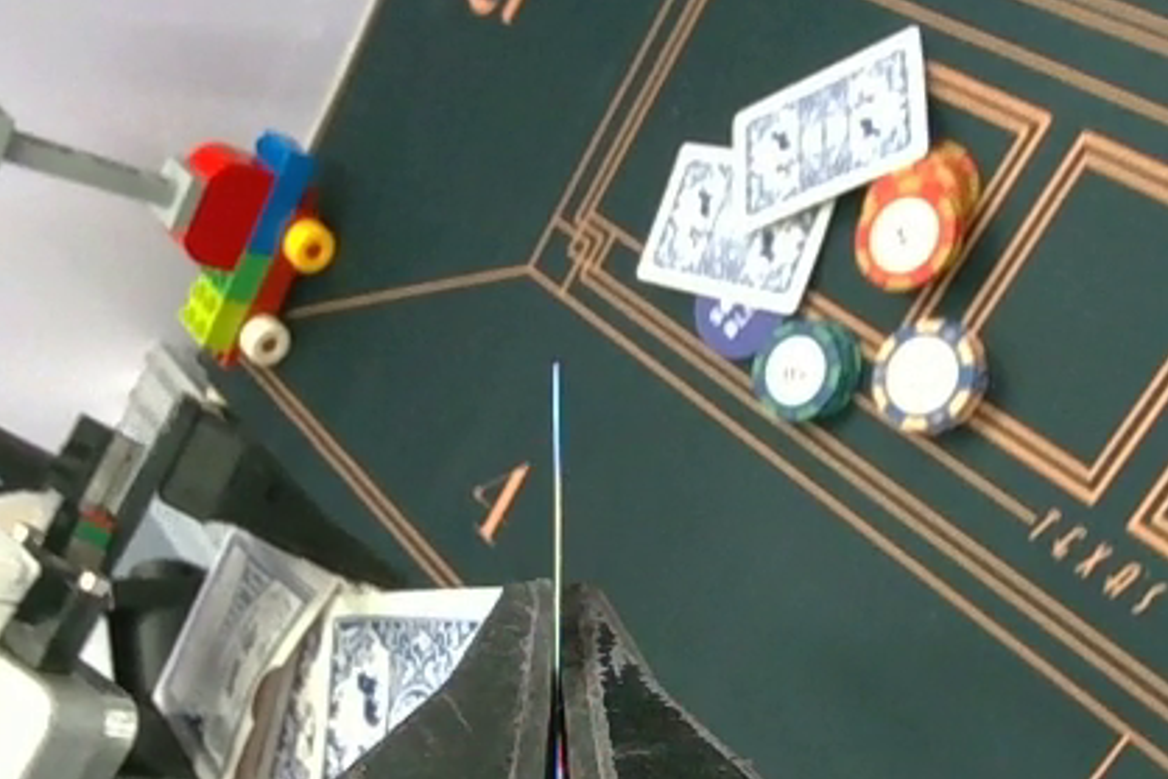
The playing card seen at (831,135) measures 8.3 cm across.
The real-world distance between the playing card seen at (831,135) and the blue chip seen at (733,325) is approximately 8.6 cm.
